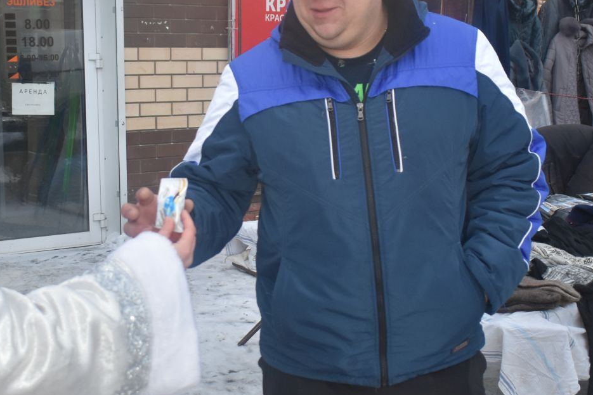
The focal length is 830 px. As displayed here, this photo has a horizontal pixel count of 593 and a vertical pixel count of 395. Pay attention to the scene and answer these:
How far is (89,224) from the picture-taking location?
6839mm

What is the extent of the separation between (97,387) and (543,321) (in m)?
2.45

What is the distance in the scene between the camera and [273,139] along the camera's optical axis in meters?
2.05

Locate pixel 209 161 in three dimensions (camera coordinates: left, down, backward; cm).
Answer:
(23, -9, -214)

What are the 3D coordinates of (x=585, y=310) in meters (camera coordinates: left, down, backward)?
(-1.14, 0.45, -3.35)

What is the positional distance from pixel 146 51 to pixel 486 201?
4.99 meters

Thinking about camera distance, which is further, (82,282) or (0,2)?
(0,2)

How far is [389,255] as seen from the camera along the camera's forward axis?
196 cm

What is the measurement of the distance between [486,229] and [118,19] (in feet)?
16.4

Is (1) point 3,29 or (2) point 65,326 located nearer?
(2) point 65,326

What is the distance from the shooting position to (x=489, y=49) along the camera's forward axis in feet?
7.22

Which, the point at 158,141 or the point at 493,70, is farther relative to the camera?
the point at 158,141

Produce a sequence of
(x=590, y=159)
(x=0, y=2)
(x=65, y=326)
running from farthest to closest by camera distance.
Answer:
1. (x=0, y=2)
2. (x=590, y=159)
3. (x=65, y=326)

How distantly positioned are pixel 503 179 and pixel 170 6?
5097mm

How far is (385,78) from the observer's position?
2057 mm

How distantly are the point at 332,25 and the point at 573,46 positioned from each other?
5.72 m

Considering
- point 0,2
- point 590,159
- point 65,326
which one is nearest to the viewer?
point 65,326

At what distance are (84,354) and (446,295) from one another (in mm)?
1070

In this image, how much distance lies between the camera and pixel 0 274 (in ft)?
19.5

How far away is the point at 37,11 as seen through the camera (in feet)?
20.8

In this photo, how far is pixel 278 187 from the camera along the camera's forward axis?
2.04 m

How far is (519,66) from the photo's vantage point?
7145 millimetres

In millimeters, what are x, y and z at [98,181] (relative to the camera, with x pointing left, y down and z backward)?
(1639, -136, -6791)
